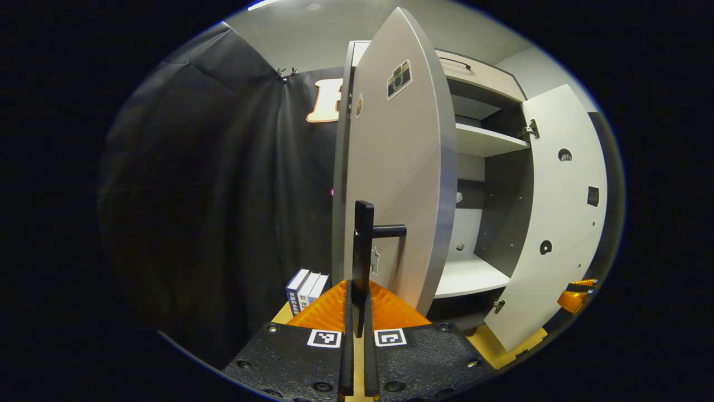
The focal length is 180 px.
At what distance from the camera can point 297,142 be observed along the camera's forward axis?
2.031 feet

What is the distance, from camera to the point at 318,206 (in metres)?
0.64

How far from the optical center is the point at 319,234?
2.135 ft

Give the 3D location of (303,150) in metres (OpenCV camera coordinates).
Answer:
(-0.197, -0.228, 0.619)

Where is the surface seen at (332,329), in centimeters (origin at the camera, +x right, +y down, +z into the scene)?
(-1.2, 7.0, 6.7)

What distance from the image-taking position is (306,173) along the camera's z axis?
62.9 cm

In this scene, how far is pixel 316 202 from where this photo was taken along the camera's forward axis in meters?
0.64

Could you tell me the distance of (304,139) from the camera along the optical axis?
0.61 m

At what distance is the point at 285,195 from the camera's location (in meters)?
0.65

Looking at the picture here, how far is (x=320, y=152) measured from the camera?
2.013 feet

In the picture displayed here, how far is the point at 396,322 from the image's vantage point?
0.232ft
